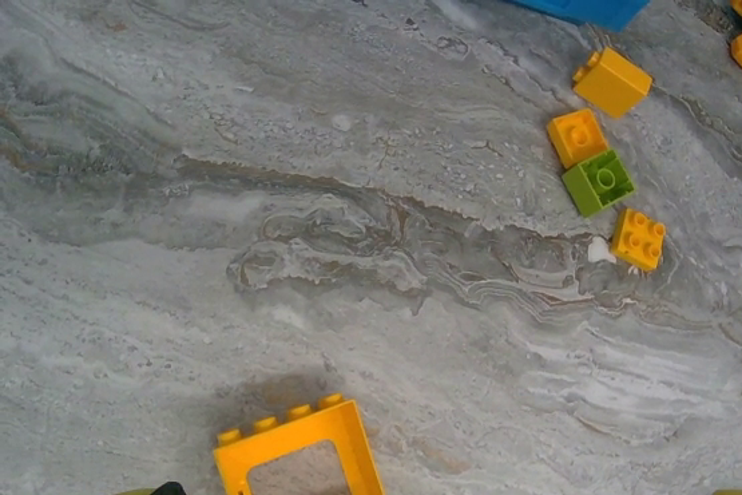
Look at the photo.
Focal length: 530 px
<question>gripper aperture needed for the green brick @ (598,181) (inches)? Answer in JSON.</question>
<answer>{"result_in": 1.5}</answer>
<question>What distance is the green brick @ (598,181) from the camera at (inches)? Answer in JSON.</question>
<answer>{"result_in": 12.7}</answer>
